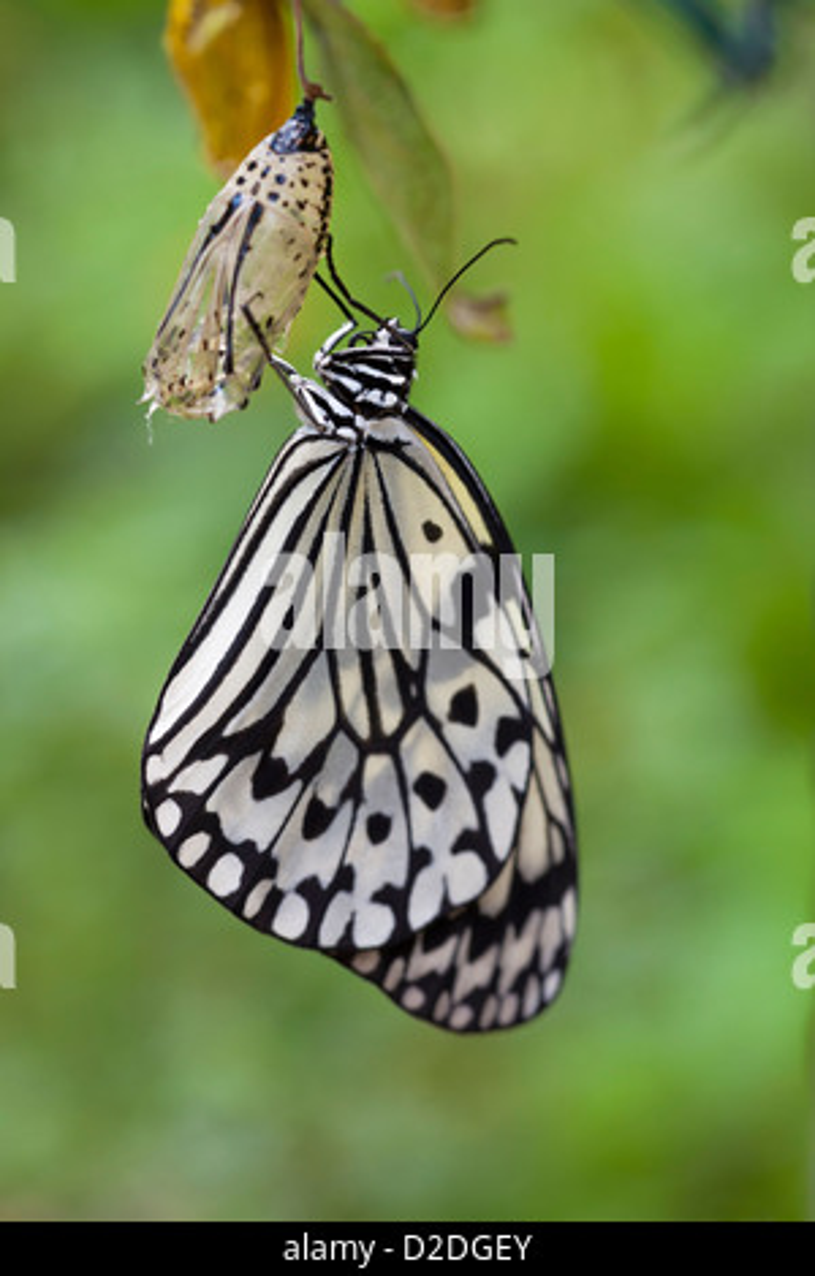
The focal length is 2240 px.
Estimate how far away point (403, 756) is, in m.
0.23
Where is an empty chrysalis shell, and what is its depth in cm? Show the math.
Position in the image: (243, 275)
Opposite edges: (177, 414), (313, 104)
Apparent size = sqrt((313 - 177)**2 + (414 - 104)**2) = 339 px
Actual size ~ 2.8 cm
Distance from the camera = focal length * actual size / apparent size = 2240 * 2.8 / 339 = 18.5 cm
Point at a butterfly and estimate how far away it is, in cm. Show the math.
Position in the image: (376, 712)
Opposite edges: (332, 267), (419, 1016)
Apparent size = sqrt((419 - 332)**2 + (1016 - 267)**2) = 754 px
Actual size ~ 7.6 cm
Distance from the camera = focal length * actual size / apparent size = 2240 * 7.6 / 754 = 22.6 cm
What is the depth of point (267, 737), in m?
0.23
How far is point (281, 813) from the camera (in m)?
0.23
